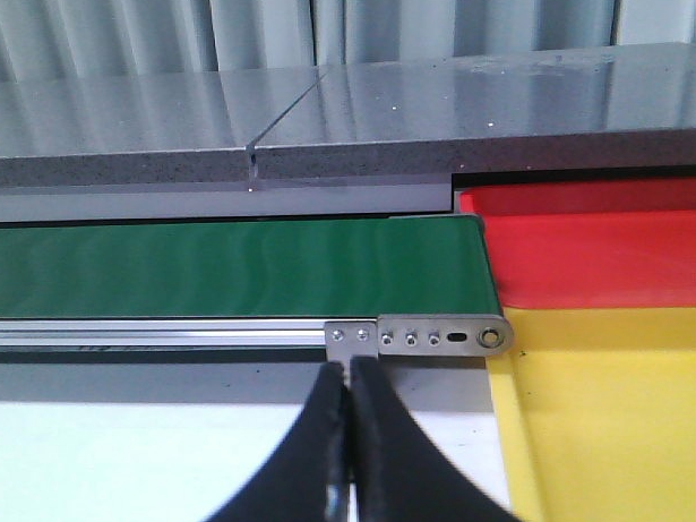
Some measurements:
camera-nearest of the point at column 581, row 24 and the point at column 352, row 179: the point at column 352, row 179
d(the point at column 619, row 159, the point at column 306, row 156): 32.5 cm
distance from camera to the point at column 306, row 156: 61.1 cm
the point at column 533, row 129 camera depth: 58.9 cm
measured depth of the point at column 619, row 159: 57.2 cm
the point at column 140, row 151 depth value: 63.7 cm
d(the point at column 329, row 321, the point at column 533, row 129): 36.2 cm
